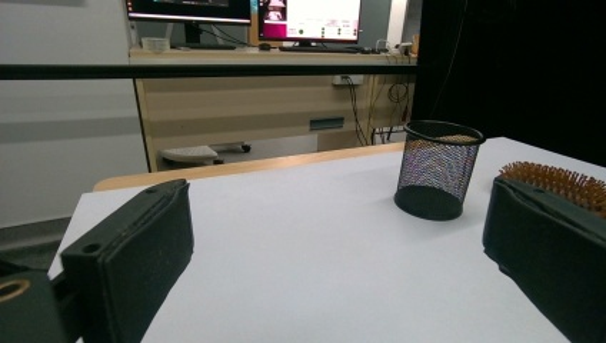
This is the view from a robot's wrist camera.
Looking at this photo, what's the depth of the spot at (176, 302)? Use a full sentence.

As far as I can tell, the spot at (176, 302) is 24 cm from the camera.

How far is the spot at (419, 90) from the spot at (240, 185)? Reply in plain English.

Straight-line distance, the spot at (419, 90) to the spot at (240, 185): 137 cm.

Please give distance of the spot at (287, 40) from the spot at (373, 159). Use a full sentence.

distance from the spot at (287, 40) to the spot at (373, 159) is roughly 145 cm

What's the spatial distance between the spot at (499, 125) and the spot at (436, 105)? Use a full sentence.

The spot at (499, 125) and the spot at (436, 105) are 33 cm apart.

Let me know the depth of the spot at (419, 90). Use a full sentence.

The spot at (419, 90) appears at a camera distance of 155 cm.

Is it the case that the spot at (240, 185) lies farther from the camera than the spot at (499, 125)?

No

